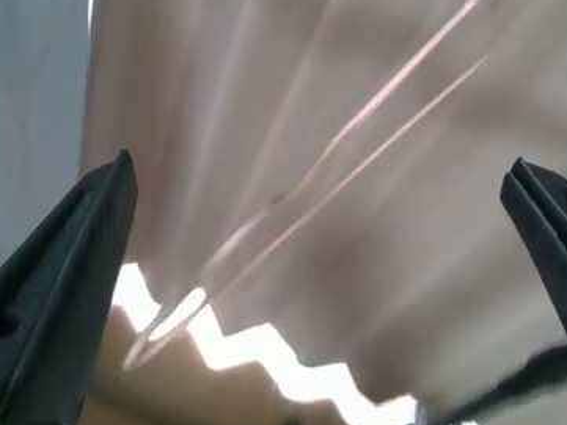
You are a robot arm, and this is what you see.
1. Taking the point at (365, 99) as the reference, how far behind it is the point at (426, 245) in depth? Answer in meters.
0.201 metres
2. Please tell me whether the point at (548, 46) or the point at (124, 326) is farther from the camera.
the point at (124, 326)
3. Pick the farther one: the point at (300, 19) or the point at (212, 391).
the point at (212, 391)
4. What depth does the camera see the point at (237, 383) at? Answer in meters.
1.127 metres
